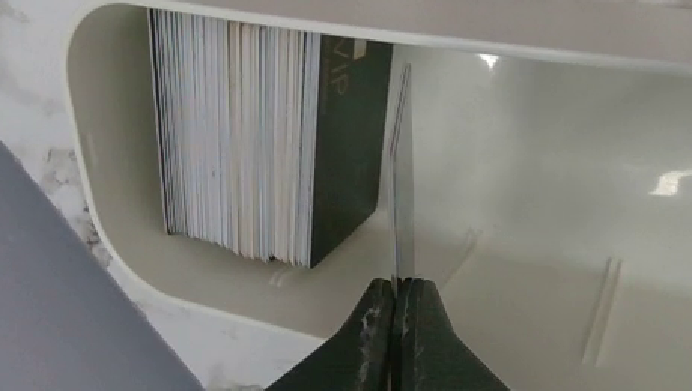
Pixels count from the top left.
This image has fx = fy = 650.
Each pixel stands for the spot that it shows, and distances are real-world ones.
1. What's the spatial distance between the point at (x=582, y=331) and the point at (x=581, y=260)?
~42 millimeters
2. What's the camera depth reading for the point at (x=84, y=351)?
~396 millimeters
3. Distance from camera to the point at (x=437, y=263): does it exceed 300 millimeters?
No
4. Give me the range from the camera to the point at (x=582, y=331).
~201 millimeters
